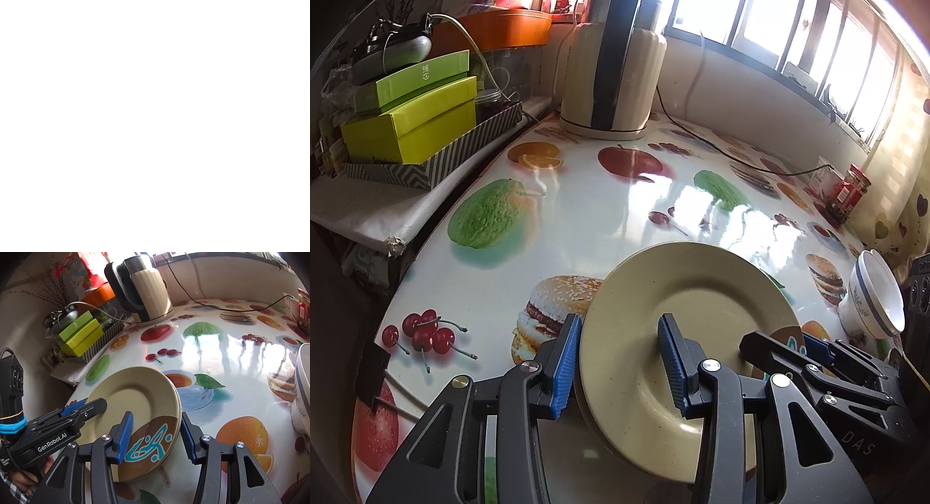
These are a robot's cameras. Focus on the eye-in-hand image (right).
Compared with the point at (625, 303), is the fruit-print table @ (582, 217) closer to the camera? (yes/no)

No.

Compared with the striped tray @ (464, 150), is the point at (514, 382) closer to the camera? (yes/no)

Yes.

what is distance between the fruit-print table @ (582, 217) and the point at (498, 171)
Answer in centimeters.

12.0 centimeters.

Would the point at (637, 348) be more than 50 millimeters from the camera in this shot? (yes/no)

Yes.

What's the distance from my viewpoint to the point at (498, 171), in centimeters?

22.5 centimeters.

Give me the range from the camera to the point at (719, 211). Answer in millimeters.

250 millimeters.

